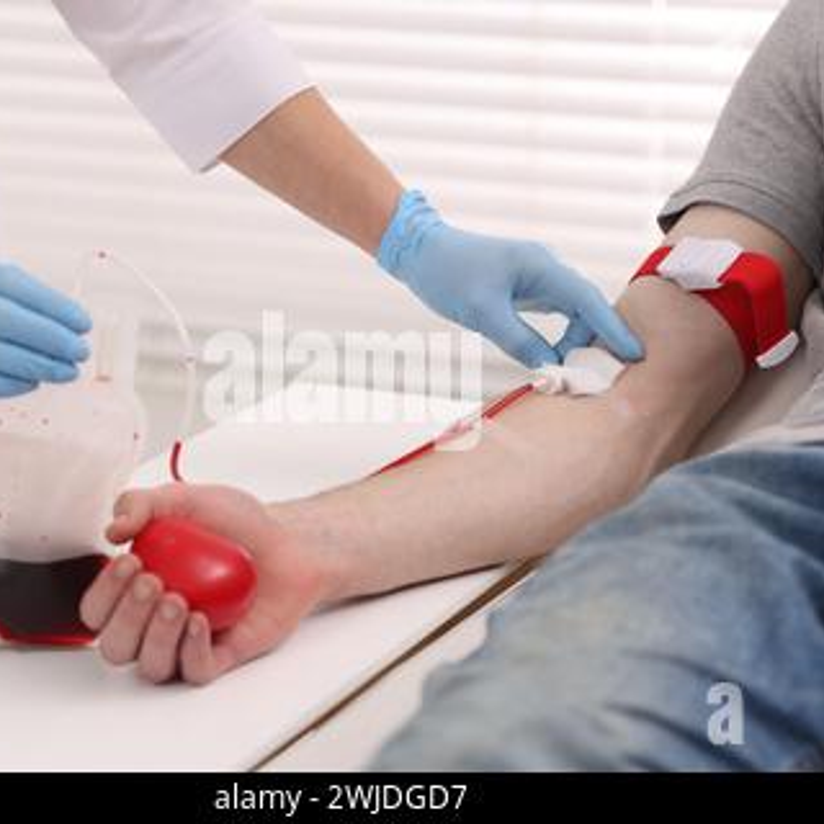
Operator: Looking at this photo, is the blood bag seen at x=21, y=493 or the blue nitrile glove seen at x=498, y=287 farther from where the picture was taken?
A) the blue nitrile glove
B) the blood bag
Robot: A) the blue nitrile glove
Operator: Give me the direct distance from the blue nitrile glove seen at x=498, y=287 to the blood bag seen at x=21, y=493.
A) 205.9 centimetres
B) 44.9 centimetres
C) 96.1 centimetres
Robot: B) 44.9 centimetres
